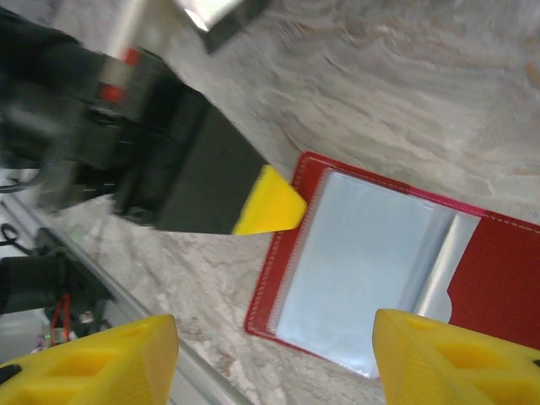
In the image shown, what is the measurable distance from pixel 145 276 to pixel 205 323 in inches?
3.52

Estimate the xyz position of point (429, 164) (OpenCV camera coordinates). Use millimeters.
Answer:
(84, -20, 174)

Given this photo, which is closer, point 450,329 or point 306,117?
point 450,329

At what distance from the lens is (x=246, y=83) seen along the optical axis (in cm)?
25.5

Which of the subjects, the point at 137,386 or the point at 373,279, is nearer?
the point at 137,386

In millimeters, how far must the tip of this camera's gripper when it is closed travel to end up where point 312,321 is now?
109

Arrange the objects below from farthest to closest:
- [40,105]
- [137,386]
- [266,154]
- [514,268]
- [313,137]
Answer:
1. [266,154]
2. [313,137]
3. [514,268]
4. [40,105]
5. [137,386]

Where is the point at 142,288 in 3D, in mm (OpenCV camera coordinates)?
(-125, 83, 317)

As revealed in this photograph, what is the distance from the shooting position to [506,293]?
0.150 m

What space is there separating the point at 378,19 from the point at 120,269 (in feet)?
1.053

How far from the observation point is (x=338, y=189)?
0.185 meters

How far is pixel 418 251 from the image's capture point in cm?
17.3

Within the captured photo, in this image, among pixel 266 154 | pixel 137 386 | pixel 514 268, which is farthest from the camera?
pixel 266 154

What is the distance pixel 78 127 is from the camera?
0.360 ft

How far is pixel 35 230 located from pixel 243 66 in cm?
41.8

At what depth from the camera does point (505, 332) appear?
0.149 metres

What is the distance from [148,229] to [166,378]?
0.250 meters

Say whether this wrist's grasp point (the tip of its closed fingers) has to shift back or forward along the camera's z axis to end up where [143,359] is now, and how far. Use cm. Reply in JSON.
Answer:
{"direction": "back", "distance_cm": 2.2}

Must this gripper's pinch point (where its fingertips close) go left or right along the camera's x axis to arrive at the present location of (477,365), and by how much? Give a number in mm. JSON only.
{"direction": "right", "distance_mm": 44}

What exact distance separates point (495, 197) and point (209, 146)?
13.5 cm

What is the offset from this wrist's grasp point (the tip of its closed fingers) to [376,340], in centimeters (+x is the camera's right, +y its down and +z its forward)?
(2.8, 0.3, -0.2)

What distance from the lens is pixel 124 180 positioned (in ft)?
0.458

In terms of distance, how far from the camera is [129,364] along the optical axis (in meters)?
0.065

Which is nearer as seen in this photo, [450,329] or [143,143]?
[450,329]

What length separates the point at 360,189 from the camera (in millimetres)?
182

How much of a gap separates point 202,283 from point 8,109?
179 millimetres

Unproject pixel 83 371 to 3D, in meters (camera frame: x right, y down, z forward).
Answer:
(-0.041, 0.037, 0.072)
